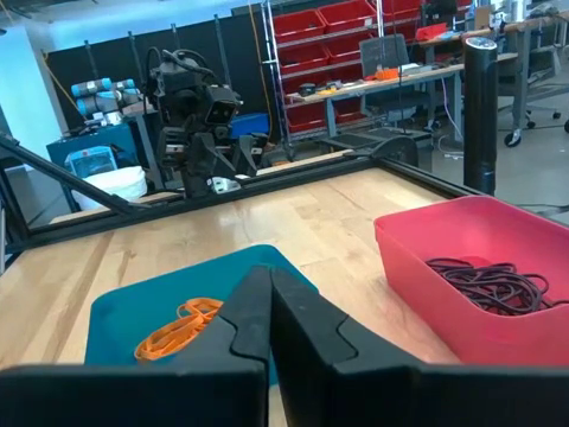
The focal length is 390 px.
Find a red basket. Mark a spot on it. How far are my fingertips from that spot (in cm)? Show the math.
Where the fingertips would meet: at (271, 282), depth ≈ 10.9 cm
Red basket: at (299, 25), depth ≈ 347.9 cm
Ahead = object depth - fingertip depth = 347.9 - 10.9 = 337.0 cm
Right of the fingertips ≈ 57.7 cm
Down from the fingertips ≈ -174.5 cm
Total distance = √(ahead² + right² + down²) = √(337.0² + 57.7² + (-174.5)²) = 383.9 cm
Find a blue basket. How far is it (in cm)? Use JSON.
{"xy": [135, 308], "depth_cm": 37.9}
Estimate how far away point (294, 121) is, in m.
3.623
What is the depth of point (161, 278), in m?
0.380
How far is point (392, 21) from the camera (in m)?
3.434
